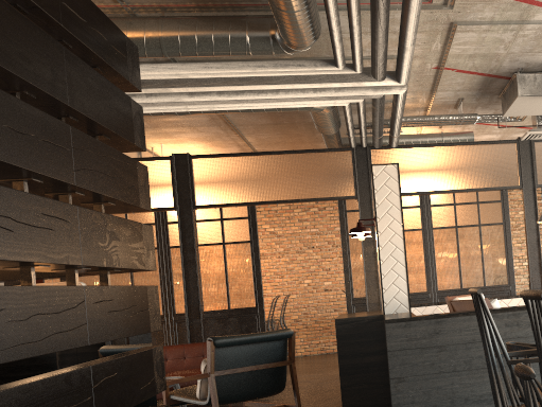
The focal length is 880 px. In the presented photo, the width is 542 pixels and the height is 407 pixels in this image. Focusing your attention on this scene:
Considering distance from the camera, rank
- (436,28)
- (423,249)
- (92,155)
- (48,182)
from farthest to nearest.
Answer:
(423,249), (436,28), (92,155), (48,182)

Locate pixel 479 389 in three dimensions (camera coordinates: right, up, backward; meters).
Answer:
(1.46, -1.36, -6.38)

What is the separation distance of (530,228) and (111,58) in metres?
6.23

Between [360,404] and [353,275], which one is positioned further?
[353,275]

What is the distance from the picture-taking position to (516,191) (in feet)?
50.2

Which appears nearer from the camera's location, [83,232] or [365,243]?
[83,232]

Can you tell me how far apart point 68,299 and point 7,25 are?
3.95ft

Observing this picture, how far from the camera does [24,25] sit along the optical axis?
4.44 meters

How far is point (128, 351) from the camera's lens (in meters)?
5.68

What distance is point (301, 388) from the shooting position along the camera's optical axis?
10290 millimetres

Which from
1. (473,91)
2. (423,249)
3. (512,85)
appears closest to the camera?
(512,85)

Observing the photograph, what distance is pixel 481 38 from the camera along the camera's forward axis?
751 centimetres

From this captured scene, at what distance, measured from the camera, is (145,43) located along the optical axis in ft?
21.8

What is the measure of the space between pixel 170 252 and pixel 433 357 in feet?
19.9

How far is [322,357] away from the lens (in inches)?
574

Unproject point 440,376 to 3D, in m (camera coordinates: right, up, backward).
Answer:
(1.17, -1.26, -6.42)

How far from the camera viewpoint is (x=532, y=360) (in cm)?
355

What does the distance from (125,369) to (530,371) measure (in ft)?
9.11

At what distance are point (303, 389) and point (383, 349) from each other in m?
2.69

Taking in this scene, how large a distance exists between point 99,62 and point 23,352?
2.15 meters

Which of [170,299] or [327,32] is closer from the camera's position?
[327,32]

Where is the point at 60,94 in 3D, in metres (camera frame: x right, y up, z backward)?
(-0.91, 0.50, -4.81)

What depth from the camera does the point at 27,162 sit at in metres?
4.27
